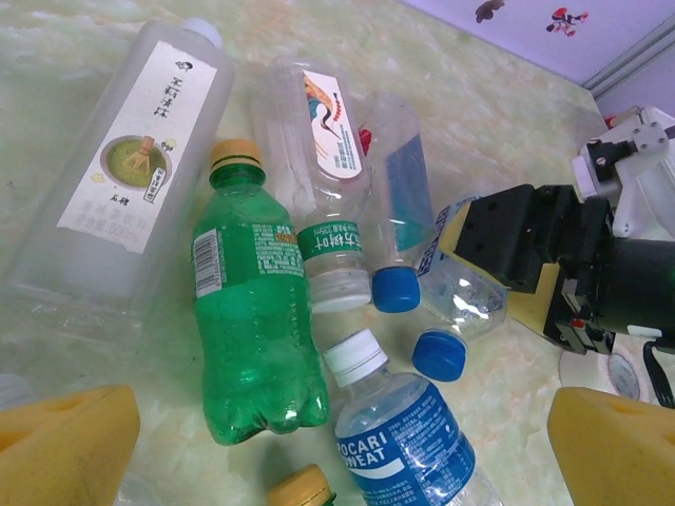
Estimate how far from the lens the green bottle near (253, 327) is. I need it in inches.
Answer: 7.5
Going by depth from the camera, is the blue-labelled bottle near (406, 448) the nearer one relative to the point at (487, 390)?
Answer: yes
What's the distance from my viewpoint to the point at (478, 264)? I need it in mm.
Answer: 233
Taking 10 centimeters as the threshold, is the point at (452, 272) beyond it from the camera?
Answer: yes
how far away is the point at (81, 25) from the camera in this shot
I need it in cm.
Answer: 26.9
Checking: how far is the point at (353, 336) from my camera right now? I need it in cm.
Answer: 22.3
